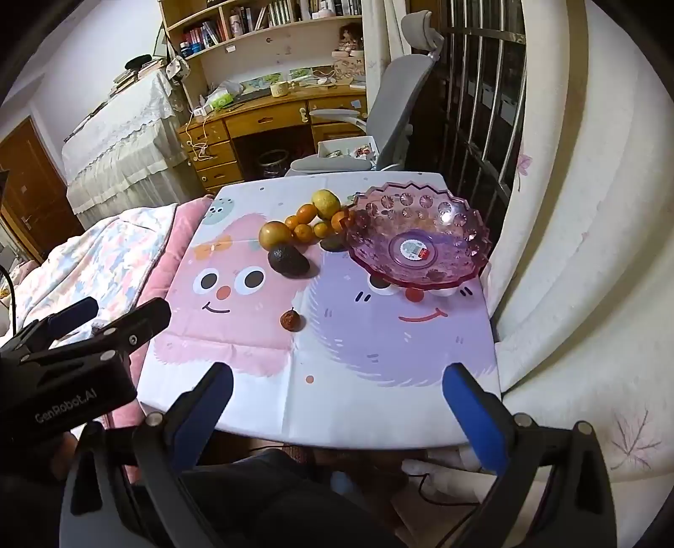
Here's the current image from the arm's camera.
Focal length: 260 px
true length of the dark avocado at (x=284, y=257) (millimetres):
76
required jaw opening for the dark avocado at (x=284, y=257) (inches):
2
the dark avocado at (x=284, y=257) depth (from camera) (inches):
18
